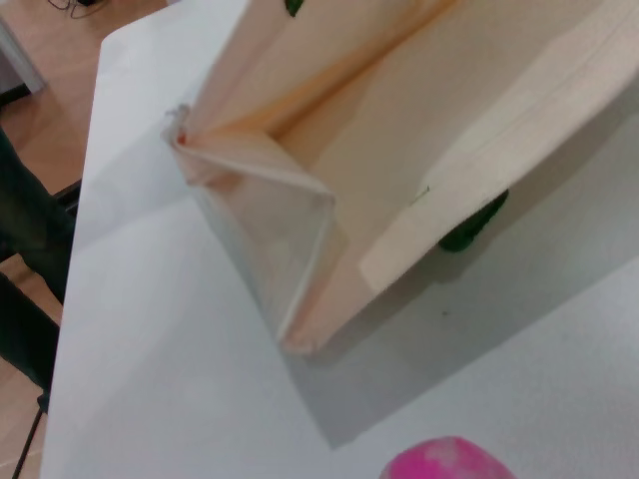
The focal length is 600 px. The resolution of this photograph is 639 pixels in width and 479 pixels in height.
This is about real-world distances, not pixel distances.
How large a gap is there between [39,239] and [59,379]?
31.99 inches

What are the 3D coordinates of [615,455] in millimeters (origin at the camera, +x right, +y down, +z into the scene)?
(100, 74, 210)

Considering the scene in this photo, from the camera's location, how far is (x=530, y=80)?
0.855 ft

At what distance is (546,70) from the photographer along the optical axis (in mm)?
258

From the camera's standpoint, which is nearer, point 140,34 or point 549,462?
point 549,462

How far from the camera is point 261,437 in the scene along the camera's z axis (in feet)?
0.859

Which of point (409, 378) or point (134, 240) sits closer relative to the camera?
point (409, 378)

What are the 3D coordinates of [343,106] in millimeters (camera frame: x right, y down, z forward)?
(10, -75, 337)

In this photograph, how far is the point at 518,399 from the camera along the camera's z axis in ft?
0.776

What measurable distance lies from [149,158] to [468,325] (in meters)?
0.303

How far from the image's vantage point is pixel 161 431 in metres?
0.282

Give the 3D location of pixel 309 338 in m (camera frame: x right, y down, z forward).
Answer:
(-0.007, 0.040, 0.249)

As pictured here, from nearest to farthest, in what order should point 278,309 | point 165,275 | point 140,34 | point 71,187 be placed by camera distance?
point 278,309 < point 165,275 < point 140,34 < point 71,187

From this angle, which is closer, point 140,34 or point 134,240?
point 134,240

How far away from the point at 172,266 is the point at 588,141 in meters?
0.247

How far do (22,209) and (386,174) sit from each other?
911 mm

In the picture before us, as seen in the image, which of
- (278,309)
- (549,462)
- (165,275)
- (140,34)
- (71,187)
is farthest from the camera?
(71,187)

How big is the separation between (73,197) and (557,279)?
1573 millimetres

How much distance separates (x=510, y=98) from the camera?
0.261m

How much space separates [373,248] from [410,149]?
5.8cm

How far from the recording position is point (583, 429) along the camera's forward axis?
0.220m

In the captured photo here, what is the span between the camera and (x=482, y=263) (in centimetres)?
29.0

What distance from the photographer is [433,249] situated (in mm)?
308
